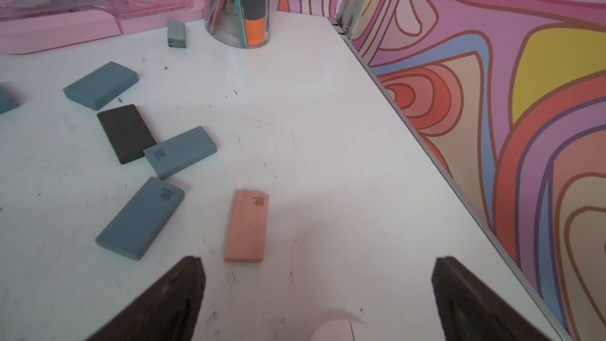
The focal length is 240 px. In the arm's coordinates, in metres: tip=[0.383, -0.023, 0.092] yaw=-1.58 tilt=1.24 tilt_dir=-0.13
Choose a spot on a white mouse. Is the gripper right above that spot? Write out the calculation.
White mouse: at (338, 334)
Where the gripper would land: (285, 310)
Error right in the picture ≈ 0.035 m
Error up in the picture ≈ -0.011 m
Picture right, in the arm's axes = (cos(yaw), sin(yaw)) = (cos(-1.58), sin(-1.58)) = (-0.009, -1.000)
Picture up, in the arm's axes = (-sin(yaw), cos(yaw)) = (1.000, -0.009)
Move = error right × picture right + error up × picture up = 0.035 × (-0.009, -1.000) + (-0.011) × (1.000, -0.009) = (-0.011, -0.035) m
New position = tip + move = (0.383, -0.023) + (-0.011, -0.035) = (0.372, -0.058) m
Distance to move = √((-0.011)² + (-0.035)²) = 0.037 m
Lined up (within 0.02 m)? 0.037 ≥ 0.02, so no
